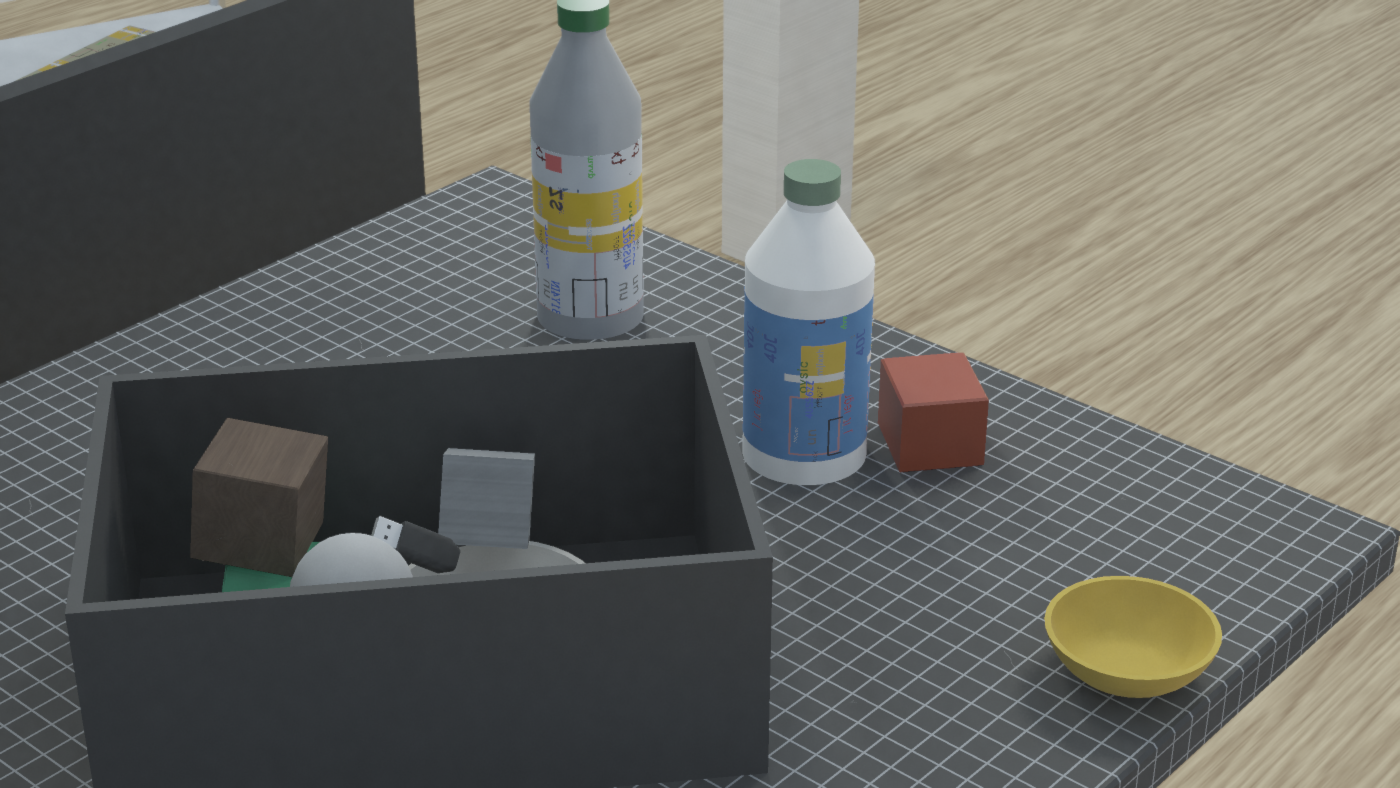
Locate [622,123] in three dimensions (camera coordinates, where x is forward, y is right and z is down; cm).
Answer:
(137.8, -4.5, -15.7)

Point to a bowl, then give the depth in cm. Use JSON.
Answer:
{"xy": [1132, 635], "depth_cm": 117.5}

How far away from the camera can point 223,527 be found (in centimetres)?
111.2

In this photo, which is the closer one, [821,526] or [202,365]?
[821,526]

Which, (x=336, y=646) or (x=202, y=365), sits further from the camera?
(x=202, y=365)

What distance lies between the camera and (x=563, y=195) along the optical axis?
1.39m

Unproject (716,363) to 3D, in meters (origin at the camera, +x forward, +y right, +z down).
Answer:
(1.416, 0.010, -0.018)

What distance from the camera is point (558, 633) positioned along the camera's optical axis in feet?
3.39

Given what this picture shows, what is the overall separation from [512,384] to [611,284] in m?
0.24

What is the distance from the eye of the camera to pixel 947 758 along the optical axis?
3.611ft

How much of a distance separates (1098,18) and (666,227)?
3.339 ft

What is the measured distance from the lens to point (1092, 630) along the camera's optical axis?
1.17 metres

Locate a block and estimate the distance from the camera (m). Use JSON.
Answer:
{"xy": [932, 412], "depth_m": 1.294}

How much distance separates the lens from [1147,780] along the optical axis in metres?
1.11

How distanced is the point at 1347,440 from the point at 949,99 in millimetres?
1032

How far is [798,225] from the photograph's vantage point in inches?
48.91

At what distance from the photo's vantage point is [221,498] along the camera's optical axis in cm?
110.4

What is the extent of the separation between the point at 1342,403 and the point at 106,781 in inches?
79.46

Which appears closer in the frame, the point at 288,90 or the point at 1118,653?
the point at 1118,653
